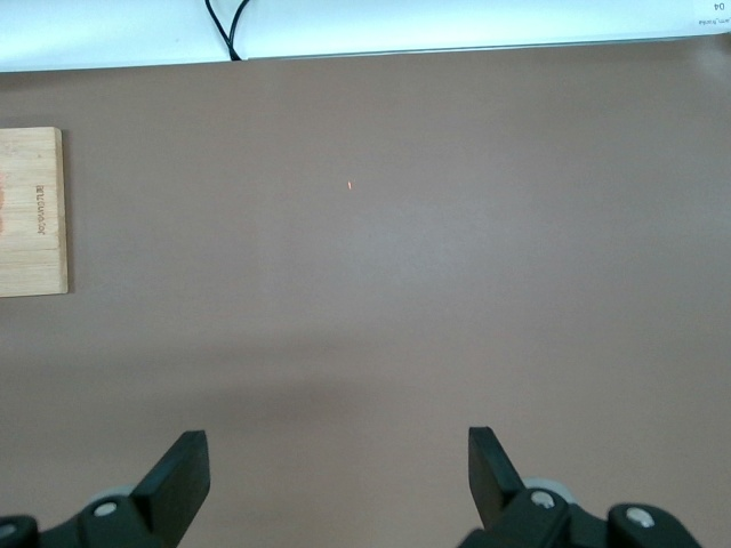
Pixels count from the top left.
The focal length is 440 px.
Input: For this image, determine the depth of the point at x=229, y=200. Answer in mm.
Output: 644 mm.
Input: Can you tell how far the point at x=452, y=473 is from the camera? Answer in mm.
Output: 640 mm.
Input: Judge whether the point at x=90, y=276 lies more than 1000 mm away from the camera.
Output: No.
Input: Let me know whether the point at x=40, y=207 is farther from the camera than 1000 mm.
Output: No.
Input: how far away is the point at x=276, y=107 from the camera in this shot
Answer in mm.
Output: 649 mm.
